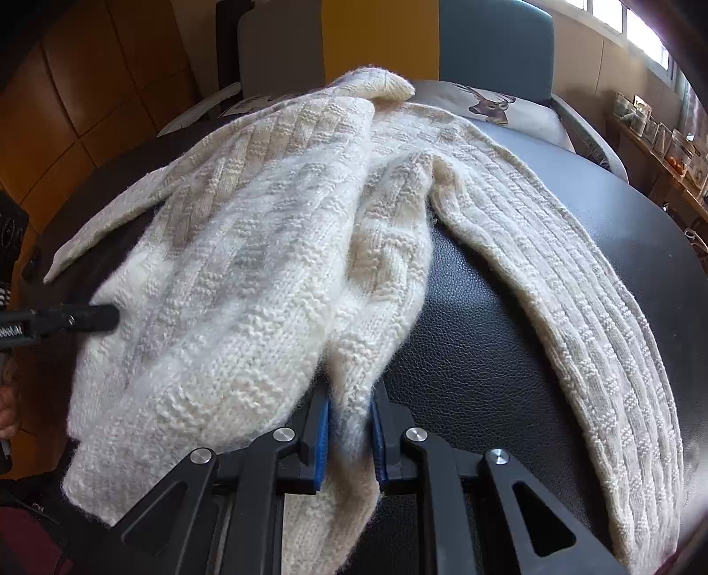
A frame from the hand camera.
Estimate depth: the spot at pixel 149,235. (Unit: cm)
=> ~19.1 cm.
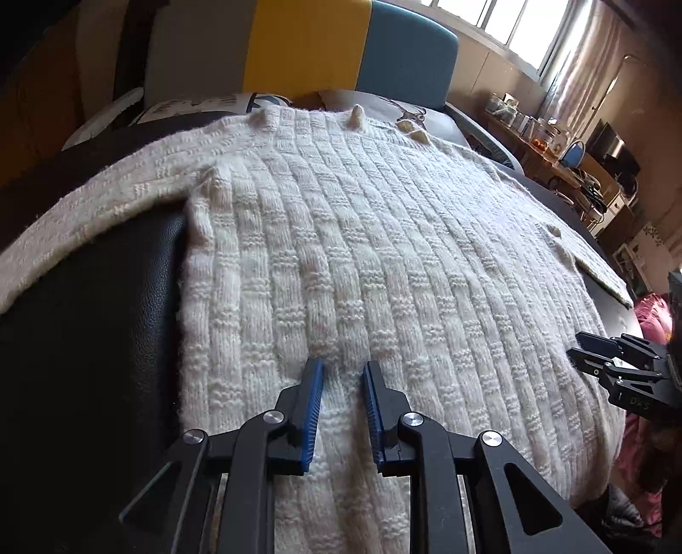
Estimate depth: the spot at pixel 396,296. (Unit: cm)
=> ~15.2 cm.
